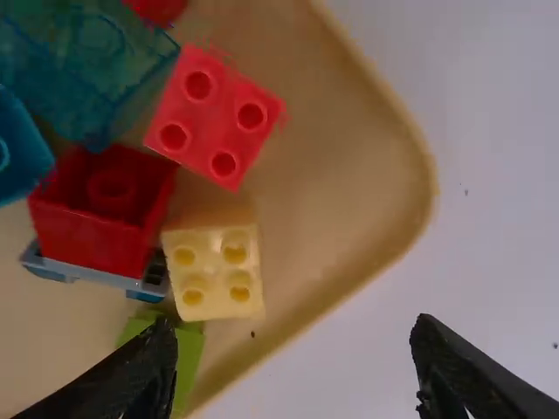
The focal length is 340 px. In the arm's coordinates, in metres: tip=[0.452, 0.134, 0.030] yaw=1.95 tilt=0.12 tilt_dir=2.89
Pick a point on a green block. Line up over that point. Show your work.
Green block: pixel (189, 333)
Going straight down, the gripper lands at: (279, 253)
Offset right in the image ≈ -0.039 m
Offset up in the image ≈ -0.030 m
Image right, in the arm's axes = (cos(yaw), sin(yaw)) = (cos(1.95), sin(1.95)) = (-0.370, 0.929)
Image up, in the arm's axes = (-sin(yaw), cos(yaw)) = (-0.929, -0.370)
Move = offset right · image right + offset up · image up = -0.039 · (-0.370, 0.929) + (-0.030) · (-0.929, -0.370) = (0.042, -0.025) m
Goal = tip + move = (0.452, 0.134) + (0.042, -0.025) = (0.494, 0.109) m
Distance to move = √(0.042² + (-0.025)²) = 0.049 m
Lined up already (within 0.02 m)? 0.049 ≥ 0.02, so no
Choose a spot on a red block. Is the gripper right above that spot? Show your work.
Red block: pixel (100, 209)
Going straight down, the gripper lands at: (279, 253)
Offset right in the image ≈ -0.055 m
Offset up in the image ≈ 0.032 m
Image right, in the arm's axes = (cos(yaw), sin(yaw)) = (cos(1.95), sin(1.95)) = (-0.370, 0.929)
Image up, in the arm's axes = (-sin(yaw), cos(yaw)) = (-0.929, -0.370)
Move = offset right · image right + offset up · image up = -0.055 · (-0.370, 0.929) + 0.032 · (-0.929, -0.370) = (-0.009, -0.063) m
Goal = tip + move = (0.452, 0.134) + (-0.009, -0.063) = (0.443, 0.071) m
Distance to move = √((-0.009)² + (-0.063)²) = 0.064 m
Lined up (within 0.02 m)? 0.064 ≥ 0.02, so no
